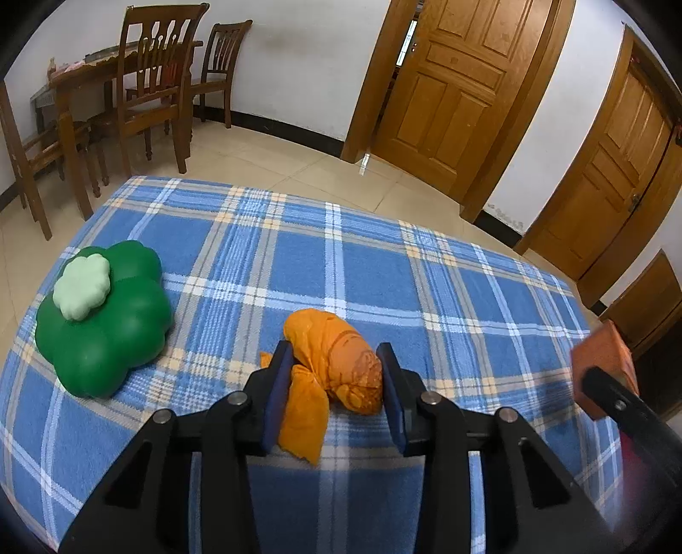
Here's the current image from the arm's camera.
> Give an estimate of the distance between the blue plaid cloth at 299,264 and the point at 532,160. [inches]
64.0 inches
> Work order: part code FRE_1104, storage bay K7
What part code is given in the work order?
The part code is FRE_1104.
> Camera distance of the point at 166,238? [inches]
6.1 inches
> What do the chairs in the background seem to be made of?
Brown wood
> Tell me how far into the scene the point at 532,160 sits, measured from the camera. [inches]
42.8 inches
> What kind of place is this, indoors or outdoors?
Indoors
> Of the knotted orange plastic bag at 337,362 and the blue plaid cloth at 299,264, which is a longer way from the camera?
The blue plaid cloth
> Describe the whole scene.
A black two-fingered gripper reaches over a surface covered with a blue plaid cloth, with a wrinkled orange item between its fingers. A green flower-shaped object sits to the left, and a reddish-brown block-like object is at the right edge. Behind them are a dining table with chairs, a tiled floor and brown doors in white walls.
